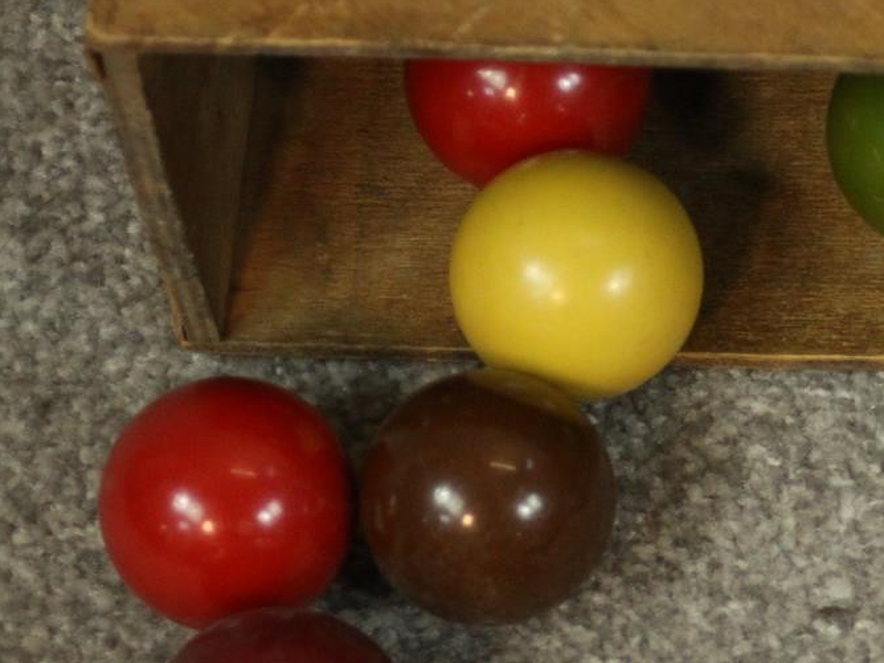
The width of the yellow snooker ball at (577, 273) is 2 in.
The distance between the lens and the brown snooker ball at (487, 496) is 26 in.
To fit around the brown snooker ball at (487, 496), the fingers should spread 2 in.
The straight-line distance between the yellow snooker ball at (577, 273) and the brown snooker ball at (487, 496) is 2 in.
